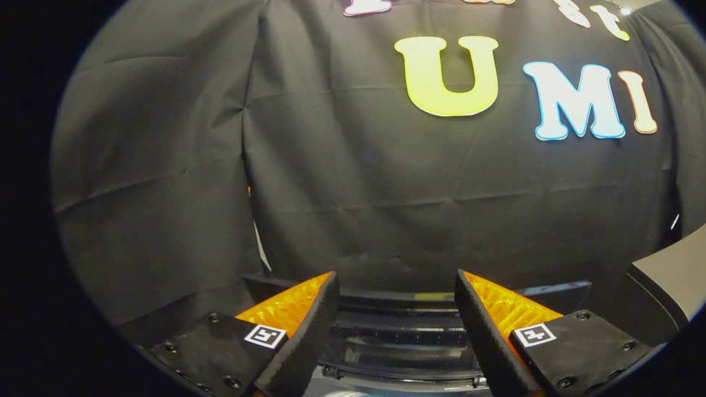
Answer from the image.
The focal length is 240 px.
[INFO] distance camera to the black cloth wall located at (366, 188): 0.672m.
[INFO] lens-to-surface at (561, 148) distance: 0.494m.
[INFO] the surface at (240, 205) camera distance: 0.613m.
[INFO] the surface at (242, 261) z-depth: 0.598m.
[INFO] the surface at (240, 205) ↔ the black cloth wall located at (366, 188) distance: 0.363m.
